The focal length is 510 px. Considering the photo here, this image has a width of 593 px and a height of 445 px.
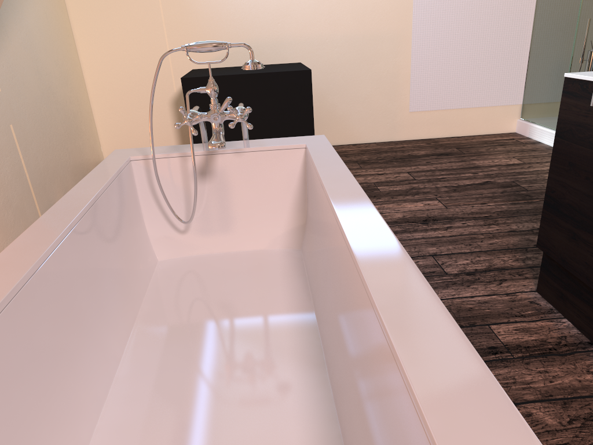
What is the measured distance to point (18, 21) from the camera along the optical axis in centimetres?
327

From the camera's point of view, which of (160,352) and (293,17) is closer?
(160,352)

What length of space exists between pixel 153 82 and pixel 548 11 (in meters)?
3.97

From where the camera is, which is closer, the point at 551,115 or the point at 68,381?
the point at 68,381

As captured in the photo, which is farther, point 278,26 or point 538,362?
point 278,26

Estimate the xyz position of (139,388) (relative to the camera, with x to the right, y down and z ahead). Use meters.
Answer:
(-0.37, 0.34, 1.21)

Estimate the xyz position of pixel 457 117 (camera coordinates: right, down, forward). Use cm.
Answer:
(151, -118, 481)

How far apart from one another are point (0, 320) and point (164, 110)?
401 centimetres

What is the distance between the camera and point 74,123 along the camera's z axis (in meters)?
4.06

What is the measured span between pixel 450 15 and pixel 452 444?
15.2 feet

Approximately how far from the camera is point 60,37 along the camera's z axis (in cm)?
396

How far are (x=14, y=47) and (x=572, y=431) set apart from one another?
11.5 feet

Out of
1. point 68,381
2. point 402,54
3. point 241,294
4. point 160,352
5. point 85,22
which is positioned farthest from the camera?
point 402,54

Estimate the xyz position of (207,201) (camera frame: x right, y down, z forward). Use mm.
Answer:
(-327, -152, 1874)

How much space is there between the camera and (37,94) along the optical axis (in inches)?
135

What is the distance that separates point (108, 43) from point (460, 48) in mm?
3043

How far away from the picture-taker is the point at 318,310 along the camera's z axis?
4.76 feet

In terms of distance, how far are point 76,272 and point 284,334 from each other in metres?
0.55

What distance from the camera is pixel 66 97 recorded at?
12.9ft

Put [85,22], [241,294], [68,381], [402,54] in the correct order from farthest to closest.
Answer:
[402,54] → [85,22] → [241,294] → [68,381]

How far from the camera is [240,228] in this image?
1.90 m

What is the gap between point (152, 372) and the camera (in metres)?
1.26

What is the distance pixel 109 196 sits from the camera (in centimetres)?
151
